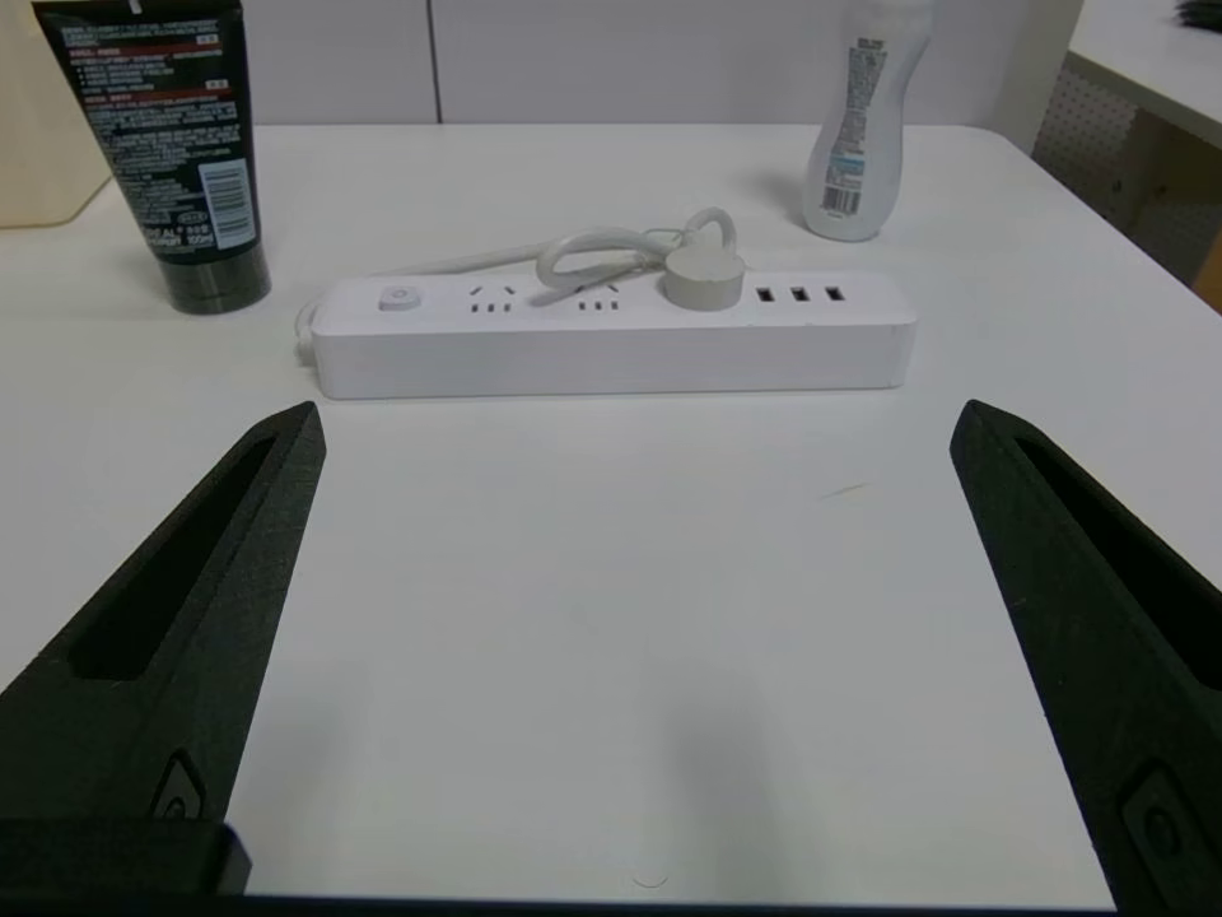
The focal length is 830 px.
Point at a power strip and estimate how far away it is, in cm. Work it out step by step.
Position in the image: (609, 334)
Endpoints: (305, 310), (903, 296)
Size in the image = √((903 − 305)² + (310 − 296)²) = 598 px
Real size ≈ 23.9 cm
Depth = focal length × real size ÷ size in the image = 830 × 23.9 ÷ 598 = 33.2 cm
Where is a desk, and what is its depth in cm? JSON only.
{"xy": [570, 637], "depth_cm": 24.0}
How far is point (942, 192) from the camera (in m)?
0.497
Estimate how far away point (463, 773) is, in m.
0.207
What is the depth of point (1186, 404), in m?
0.328
